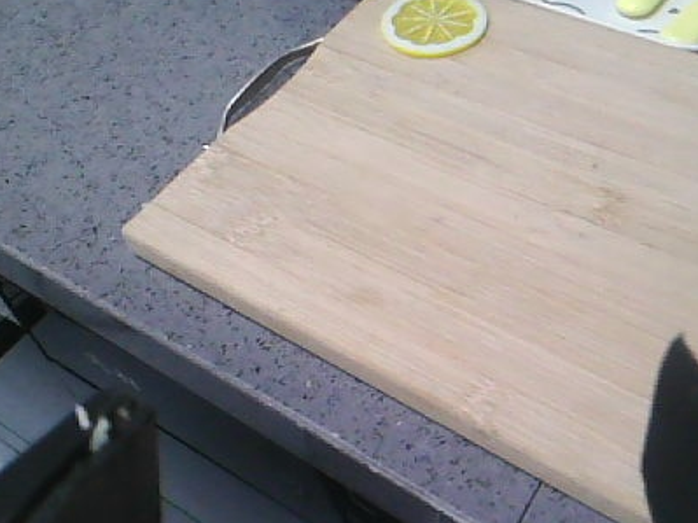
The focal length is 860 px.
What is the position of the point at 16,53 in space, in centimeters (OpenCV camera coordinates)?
(-19.9, -12.5, 52.1)

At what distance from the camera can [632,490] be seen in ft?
0.997

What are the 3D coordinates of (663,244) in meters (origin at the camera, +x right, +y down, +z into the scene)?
(0.134, -0.007, 0.362)

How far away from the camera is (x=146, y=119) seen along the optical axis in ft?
1.544

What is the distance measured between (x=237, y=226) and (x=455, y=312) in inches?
4.33

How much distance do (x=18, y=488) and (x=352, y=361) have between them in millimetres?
264

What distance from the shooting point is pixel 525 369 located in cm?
33.6

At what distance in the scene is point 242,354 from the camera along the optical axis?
371 millimetres

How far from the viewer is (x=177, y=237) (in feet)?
1.298

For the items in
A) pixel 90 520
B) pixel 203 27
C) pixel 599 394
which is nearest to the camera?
pixel 90 520

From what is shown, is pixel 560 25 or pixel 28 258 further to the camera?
pixel 560 25

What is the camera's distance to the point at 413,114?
42.8cm

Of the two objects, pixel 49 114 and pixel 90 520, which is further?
pixel 49 114

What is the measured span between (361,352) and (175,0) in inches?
11.70

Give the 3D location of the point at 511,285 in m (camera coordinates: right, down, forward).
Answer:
(0.068, 0.010, 0.359)

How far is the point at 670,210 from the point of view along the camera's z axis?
0.373m

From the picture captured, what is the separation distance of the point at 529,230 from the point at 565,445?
10.0cm

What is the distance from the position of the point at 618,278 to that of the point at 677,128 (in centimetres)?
9.5

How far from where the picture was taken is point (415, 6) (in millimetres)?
476

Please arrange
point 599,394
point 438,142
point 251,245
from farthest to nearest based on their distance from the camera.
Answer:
point 438,142 > point 251,245 > point 599,394

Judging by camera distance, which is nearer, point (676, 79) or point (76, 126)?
point (676, 79)

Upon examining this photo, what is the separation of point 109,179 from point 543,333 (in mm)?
235

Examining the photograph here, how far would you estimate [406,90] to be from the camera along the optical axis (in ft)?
1.442
